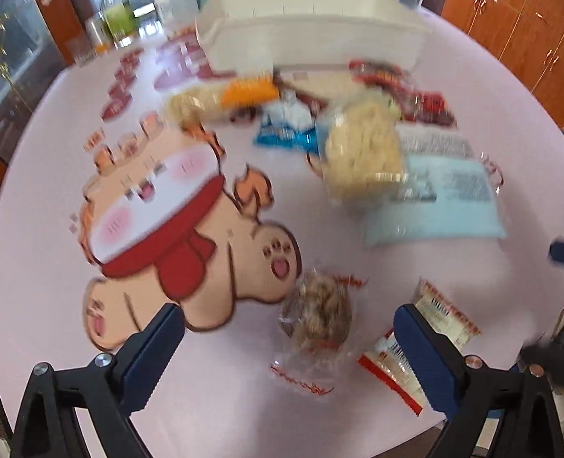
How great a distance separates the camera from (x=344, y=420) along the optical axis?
14.0 centimetres

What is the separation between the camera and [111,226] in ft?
0.69

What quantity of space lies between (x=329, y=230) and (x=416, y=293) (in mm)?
85

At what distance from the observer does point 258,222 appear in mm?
204

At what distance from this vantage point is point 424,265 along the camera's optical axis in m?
0.18

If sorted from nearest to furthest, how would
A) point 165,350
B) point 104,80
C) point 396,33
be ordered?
point 165,350 → point 396,33 → point 104,80

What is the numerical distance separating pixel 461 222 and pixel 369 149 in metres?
0.10

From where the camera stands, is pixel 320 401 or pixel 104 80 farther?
pixel 104 80

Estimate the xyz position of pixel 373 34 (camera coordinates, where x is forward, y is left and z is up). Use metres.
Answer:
(0.235, -0.109, 0.238)

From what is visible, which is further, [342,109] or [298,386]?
[342,109]

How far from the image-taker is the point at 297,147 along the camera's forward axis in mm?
223

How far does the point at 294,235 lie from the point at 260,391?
0.12 metres

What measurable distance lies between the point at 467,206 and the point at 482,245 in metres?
0.05

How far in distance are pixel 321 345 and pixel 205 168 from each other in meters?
0.18

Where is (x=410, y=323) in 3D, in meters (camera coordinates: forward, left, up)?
(0.088, -0.051, -0.037)

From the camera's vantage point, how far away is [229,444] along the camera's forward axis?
0.443 ft

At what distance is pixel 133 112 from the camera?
0.28 meters

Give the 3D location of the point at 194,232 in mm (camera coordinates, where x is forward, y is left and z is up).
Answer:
(203, 71, -2)

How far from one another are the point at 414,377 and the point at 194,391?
6.09 inches

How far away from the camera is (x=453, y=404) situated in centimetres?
5.0

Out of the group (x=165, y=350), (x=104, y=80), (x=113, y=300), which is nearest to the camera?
(x=165, y=350)

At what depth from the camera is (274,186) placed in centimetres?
21.7

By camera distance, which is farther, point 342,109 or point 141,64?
point 141,64
